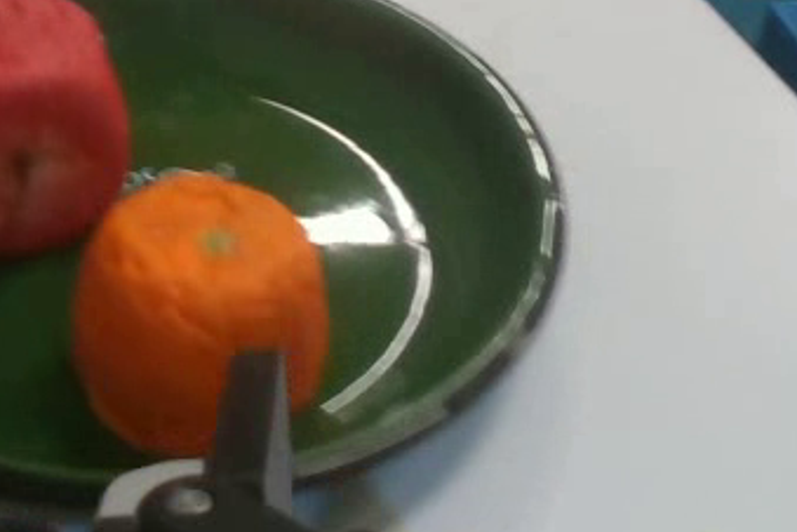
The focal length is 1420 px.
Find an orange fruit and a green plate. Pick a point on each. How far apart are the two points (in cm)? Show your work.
Orange fruit: at (201, 271), depth: about 33.9 cm
Green plate: at (273, 76), depth: about 47.4 cm
Difference across the image: about 5.3 cm
Depth difference = 47.4 - 33.9 = 13.5 cm
Total distance = sqrt(difference across the image^2 + depth difference^2) = sqrt(5.3^2 + 13.5^2) = 14.5 cm
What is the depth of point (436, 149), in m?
0.438
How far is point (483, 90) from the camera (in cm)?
43.5
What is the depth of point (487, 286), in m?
0.390
